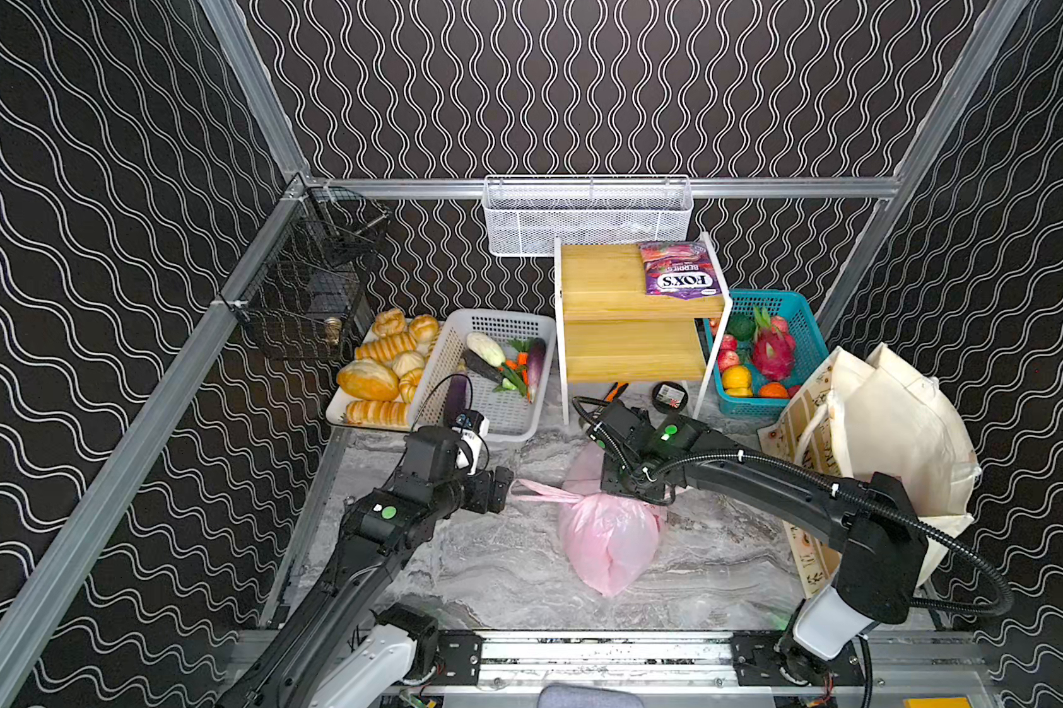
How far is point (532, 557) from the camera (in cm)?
86.8
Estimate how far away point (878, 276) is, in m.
1.047
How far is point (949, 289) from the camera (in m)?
0.834
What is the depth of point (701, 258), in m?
0.844
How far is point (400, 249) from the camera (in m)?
1.094
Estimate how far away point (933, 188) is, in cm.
88.4
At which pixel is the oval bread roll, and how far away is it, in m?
(362, 379), 1.056 m
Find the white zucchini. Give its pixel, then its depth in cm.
(484, 347), 109.3 cm
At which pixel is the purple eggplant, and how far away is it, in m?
(536, 359), 1.077 m
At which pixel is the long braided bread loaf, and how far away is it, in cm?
(375, 413), 103.2 cm
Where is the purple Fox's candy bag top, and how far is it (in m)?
(684, 271), 0.817 m
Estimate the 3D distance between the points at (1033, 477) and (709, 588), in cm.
50.0
